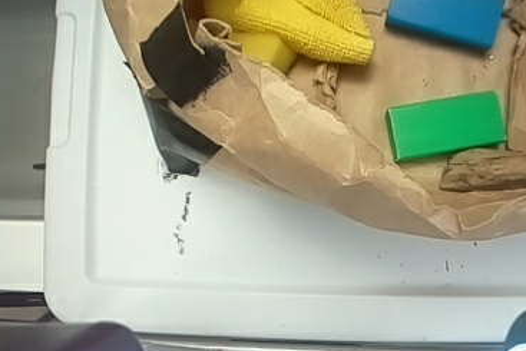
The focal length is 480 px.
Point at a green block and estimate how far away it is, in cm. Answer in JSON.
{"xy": [447, 125], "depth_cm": 25.4}
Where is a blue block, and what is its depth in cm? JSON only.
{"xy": [447, 9], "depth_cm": 25.5}
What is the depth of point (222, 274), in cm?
27.0
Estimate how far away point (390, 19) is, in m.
0.258
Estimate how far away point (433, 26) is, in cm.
25.5
